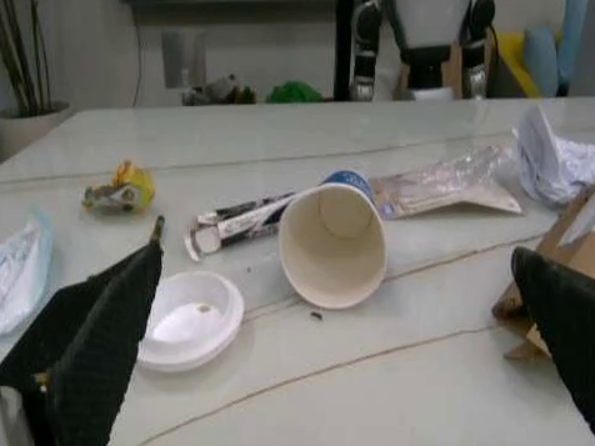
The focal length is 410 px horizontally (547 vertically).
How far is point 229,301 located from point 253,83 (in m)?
2.311

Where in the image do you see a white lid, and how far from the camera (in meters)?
(191, 317), 0.331 meters

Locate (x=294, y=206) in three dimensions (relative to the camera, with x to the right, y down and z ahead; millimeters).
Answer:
(-3, -10, 337)

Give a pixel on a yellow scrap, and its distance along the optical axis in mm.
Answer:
(124,189), 460 mm

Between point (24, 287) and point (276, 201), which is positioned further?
point (276, 201)

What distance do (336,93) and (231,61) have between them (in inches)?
35.82

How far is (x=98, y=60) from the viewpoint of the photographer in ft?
7.878

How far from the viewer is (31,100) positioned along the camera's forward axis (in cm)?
222.1

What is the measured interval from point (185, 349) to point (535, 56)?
2.526 meters

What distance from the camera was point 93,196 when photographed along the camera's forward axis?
1.593 feet

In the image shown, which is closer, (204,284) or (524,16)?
(204,284)

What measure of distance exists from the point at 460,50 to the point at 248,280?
0.949m

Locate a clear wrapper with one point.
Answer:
(445,181)

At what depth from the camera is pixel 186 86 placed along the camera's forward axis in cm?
196.5

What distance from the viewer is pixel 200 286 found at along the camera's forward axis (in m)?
0.351

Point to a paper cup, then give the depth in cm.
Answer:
[331, 244], 35.2 cm

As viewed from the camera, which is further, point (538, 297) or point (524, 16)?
point (524, 16)

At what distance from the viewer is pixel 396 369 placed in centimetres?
29.4

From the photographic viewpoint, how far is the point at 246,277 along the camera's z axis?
38.4 cm

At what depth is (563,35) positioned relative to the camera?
92.66 inches

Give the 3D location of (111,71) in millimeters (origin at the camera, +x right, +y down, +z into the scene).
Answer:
(-1120, -683, 2426)
